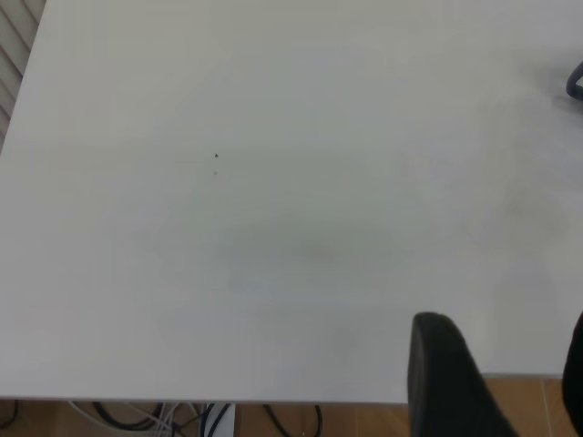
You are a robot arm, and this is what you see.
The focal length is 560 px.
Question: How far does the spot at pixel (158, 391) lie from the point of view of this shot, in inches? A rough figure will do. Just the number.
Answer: 18

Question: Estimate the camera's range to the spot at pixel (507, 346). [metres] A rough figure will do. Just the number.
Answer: 0.46

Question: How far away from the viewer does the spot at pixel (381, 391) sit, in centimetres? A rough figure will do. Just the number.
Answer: 45

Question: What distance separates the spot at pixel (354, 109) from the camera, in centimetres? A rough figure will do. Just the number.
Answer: 57

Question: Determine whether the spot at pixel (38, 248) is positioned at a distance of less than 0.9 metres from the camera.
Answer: Yes

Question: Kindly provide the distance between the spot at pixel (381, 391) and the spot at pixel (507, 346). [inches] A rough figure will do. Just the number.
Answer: 4

